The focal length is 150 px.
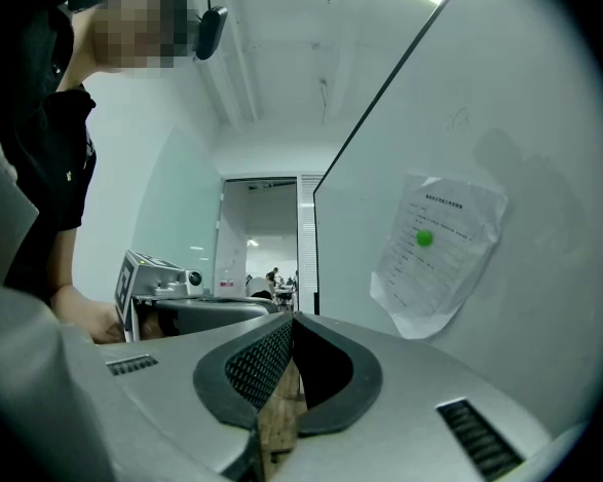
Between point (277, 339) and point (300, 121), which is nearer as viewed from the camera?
point (277, 339)

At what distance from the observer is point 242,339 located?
0.218ft

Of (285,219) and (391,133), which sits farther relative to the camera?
(285,219)

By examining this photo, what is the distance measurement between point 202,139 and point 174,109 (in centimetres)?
59.1

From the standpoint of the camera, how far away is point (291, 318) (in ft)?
0.333

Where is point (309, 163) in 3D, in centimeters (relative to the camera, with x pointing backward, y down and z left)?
(-173.2, -92.1, -10.3)

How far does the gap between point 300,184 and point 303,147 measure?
0.554 m

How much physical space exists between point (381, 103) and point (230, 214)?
6.204ft

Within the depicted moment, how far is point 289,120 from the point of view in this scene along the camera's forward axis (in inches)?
74.84

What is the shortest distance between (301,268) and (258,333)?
1.437 m

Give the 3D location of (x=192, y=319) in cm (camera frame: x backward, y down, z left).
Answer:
(-9.3, 5.8, 7.9)

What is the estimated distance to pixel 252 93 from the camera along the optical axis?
150.2 centimetres

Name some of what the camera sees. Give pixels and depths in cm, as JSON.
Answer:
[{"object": "sheet", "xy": [438, 260], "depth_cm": 21.5}]

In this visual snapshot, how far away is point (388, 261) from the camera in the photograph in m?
0.331

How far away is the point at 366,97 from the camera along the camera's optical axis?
65.80 inches

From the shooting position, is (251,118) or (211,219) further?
(251,118)

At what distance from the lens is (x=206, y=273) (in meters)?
1.370

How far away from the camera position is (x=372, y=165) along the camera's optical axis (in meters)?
0.387
